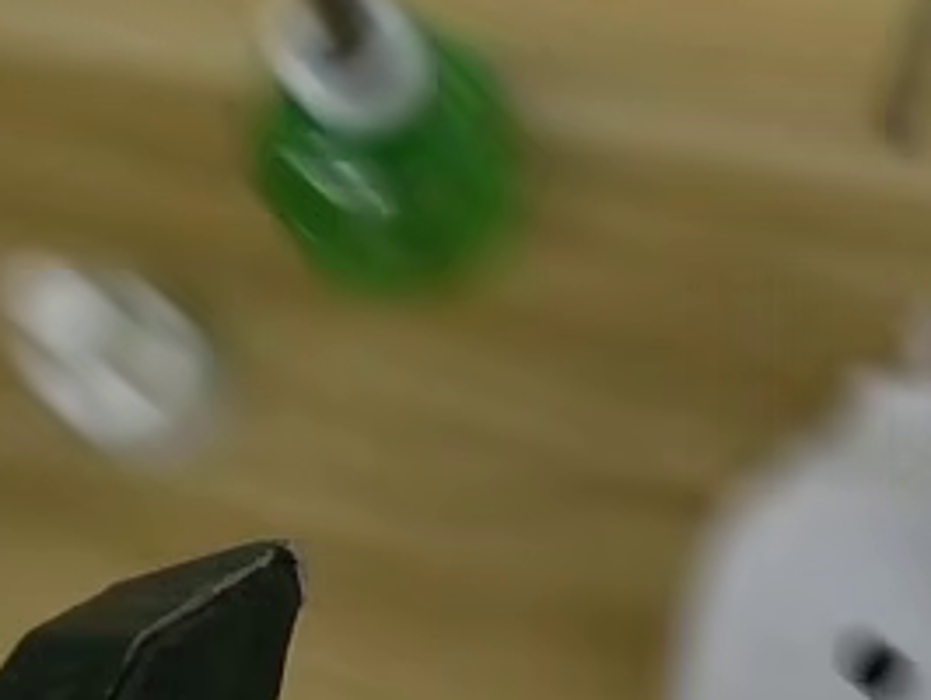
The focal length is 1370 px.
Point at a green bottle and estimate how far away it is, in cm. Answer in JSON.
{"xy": [386, 155], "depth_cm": 21.3}
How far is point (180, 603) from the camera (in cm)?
8.2
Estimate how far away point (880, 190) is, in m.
0.26
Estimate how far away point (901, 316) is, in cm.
25.4
